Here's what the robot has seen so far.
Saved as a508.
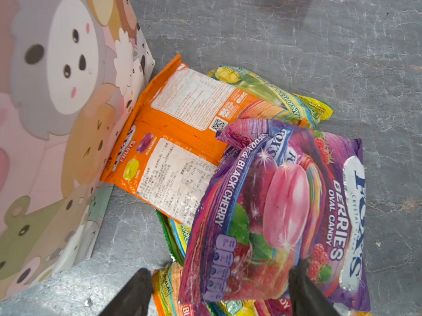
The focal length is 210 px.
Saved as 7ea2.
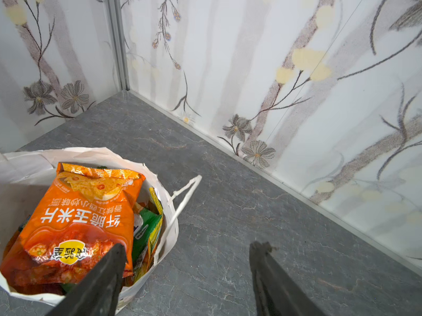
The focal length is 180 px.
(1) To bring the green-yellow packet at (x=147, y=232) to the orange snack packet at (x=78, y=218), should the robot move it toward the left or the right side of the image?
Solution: left
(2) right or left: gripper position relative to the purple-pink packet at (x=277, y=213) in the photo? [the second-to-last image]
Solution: left
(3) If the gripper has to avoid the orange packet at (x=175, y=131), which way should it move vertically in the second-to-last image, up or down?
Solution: down
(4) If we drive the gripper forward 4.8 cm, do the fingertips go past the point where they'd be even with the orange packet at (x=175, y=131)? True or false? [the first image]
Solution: False
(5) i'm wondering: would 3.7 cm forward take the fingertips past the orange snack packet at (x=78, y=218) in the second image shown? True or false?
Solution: False
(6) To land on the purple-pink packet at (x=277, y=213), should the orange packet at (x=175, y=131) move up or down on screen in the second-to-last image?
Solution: down
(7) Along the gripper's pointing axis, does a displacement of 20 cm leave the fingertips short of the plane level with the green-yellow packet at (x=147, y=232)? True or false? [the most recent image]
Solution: False
